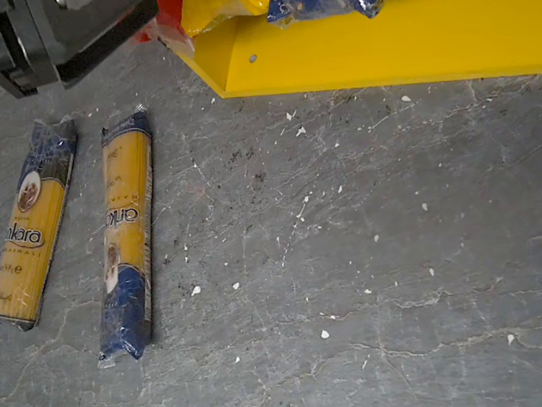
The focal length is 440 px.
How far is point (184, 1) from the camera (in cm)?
33.4
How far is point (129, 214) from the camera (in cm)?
51.8
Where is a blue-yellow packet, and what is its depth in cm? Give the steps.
Pixel: (127, 141)
Edge pixels: (125, 352), (128, 117)
Apparent size = sqrt((128 - 125)^2 + (352 - 117)^2) = 235 px
True size ≈ 26.7 cm
Depth = focal length * true size / apparent size = 440 * 26.7 / 235 = 50.0 cm
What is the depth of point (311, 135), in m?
0.467
